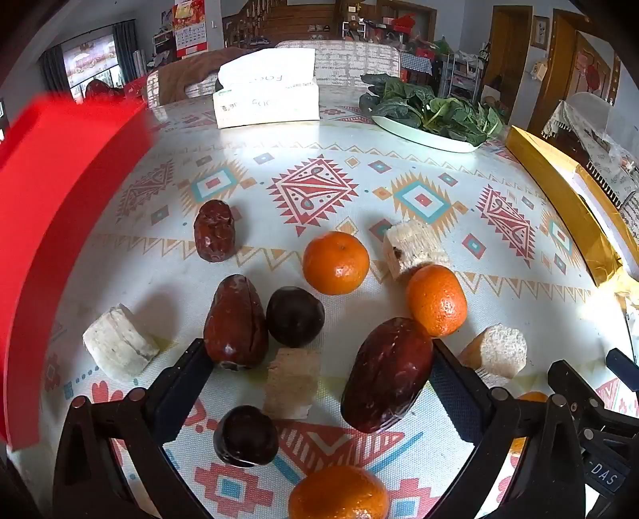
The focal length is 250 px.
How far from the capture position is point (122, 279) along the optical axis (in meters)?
0.137

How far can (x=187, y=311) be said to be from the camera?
0.125 metres

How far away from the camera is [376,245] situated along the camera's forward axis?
0.507 feet

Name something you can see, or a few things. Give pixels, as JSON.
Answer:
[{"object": "red box", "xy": [60, 224]}]

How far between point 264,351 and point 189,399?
0.038 metres

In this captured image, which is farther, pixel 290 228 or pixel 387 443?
pixel 290 228

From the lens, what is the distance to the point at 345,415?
0.278 ft

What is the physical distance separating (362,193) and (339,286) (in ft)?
0.327

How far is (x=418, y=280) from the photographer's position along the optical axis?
0.105 metres

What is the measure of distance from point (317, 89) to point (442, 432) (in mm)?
344

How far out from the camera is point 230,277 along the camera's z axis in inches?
4.59

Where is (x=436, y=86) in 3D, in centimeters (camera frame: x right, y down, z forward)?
(178.9, -277.4, 264.7)

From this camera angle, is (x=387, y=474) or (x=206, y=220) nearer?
(x=387, y=474)

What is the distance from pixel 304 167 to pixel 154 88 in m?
0.901

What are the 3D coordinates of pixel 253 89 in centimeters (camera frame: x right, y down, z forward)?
(-8.2, -22.5, 23.9)

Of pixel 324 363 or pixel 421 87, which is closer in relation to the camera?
pixel 324 363

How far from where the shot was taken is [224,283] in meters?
0.111

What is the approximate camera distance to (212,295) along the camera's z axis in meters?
0.132
